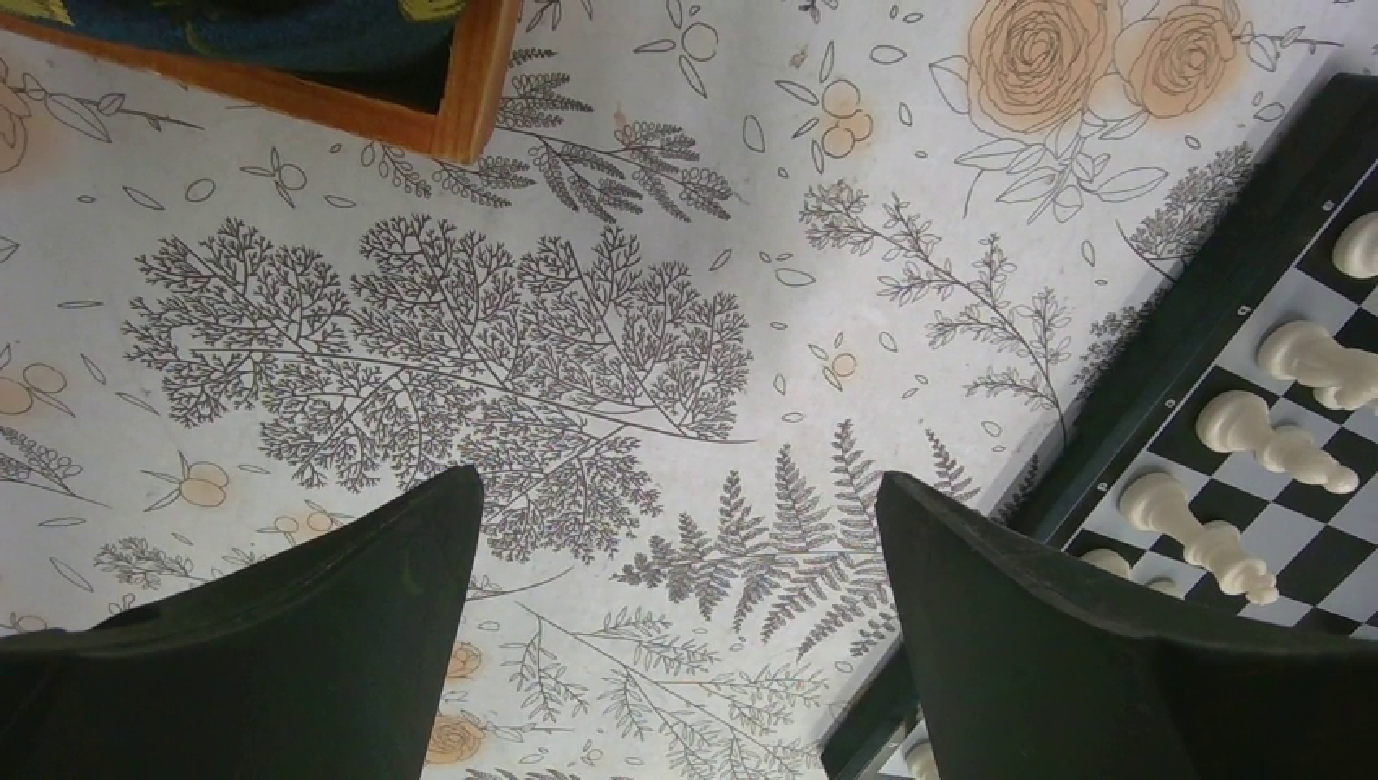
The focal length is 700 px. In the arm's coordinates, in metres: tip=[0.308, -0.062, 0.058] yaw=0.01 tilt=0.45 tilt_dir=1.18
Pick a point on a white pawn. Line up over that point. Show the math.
White pawn: at (1237, 429)
Where the gripper would land: (650, 382)
Error right in the picture ≈ 0.172 m
Error up in the picture ≈ -0.016 m
Picture right, in the arm's axes = (cos(yaw), sin(yaw)) = (cos(0.01), sin(0.01)) = (1.000, 0.010)
Picture up, in the arm's axes = (-sin(yaw), cos(yaw)) = (-0.010, 1.000)
Move = error right × picture right + error up × picture up = 0.172 × (1.000, 0.010) + (-0.016) × (-0.010, 1.000) = (0.172, -0.014) m
New position = tip + move = (0.308, -0.062) + (0.172, -0.014) = (0.480, -0.076) m
Distance to move = √(0.172² + (-0.014)²) = 0.173 m
Already lined up (within 0.02 m)? 0.173 ≥ 0.02, so no
